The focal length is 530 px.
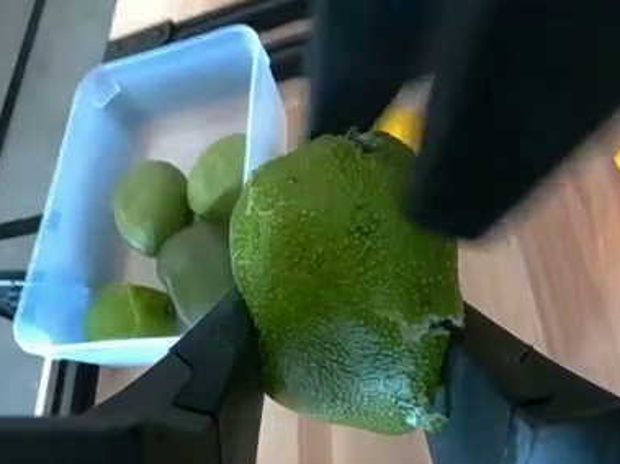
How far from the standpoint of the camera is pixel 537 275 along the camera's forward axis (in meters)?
0.252

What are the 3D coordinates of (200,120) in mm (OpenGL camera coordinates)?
(-77, 78, -365)

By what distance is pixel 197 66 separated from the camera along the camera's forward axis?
32.8 cm

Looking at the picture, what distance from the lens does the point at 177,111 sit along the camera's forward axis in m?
0.365

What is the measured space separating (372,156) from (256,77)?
21.4cm

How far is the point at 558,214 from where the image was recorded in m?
0.261

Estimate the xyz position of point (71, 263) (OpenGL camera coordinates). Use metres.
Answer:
(-0.137, -0.018, -0.297)

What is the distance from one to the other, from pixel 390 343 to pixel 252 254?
0.024 m

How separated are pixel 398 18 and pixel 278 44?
259 mm

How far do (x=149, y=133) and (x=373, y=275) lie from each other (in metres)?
0.329

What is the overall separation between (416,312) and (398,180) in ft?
0.067

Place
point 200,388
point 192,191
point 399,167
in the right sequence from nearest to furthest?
point 200,388
point 399,167
point 192,191

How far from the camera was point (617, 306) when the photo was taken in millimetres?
236

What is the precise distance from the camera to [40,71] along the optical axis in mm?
2050

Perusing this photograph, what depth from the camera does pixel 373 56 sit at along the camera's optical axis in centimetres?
11.0

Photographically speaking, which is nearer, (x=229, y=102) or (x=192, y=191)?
(x=192, y=191)

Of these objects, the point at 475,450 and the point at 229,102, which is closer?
the point at 475,450

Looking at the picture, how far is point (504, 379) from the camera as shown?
6.8 centimetres

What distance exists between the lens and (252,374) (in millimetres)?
88

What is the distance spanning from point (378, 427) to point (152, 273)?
259 mm

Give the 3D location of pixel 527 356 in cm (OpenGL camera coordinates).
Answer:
(3.0, -1.7, -7.4)

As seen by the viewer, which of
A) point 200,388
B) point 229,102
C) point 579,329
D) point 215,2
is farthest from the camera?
point 215,2

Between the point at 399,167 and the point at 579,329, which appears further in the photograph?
the point at 579,329
